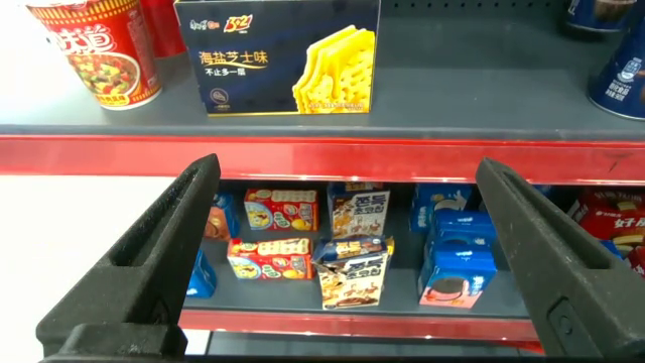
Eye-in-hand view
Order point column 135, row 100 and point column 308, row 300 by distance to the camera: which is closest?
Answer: point column 135, row 100
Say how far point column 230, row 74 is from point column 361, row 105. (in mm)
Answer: 123 millimetres
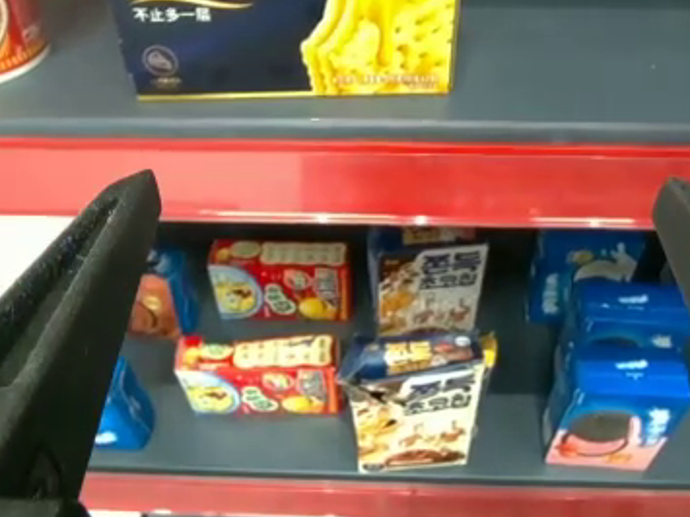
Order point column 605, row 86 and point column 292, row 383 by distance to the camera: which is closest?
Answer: point column 605, row 86
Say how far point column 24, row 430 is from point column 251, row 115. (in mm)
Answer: 252 millimetres
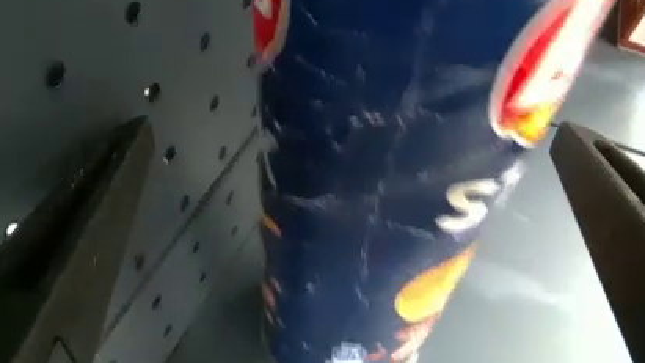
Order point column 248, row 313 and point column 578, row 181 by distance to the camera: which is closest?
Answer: point column 578, row 181
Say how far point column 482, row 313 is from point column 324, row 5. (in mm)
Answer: 168 millimetres
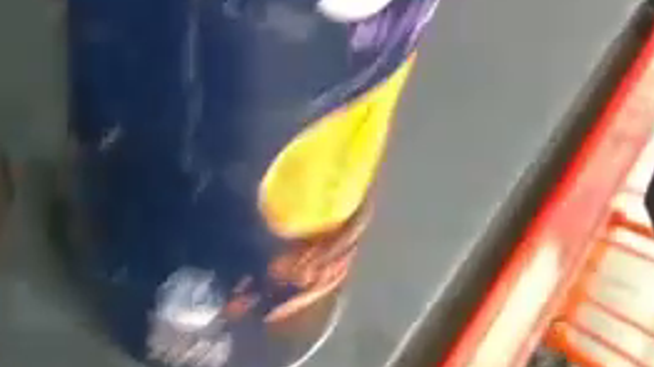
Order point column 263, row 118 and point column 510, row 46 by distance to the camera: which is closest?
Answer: point column 263, row 118
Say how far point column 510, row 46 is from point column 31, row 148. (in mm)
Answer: 156 millimetres
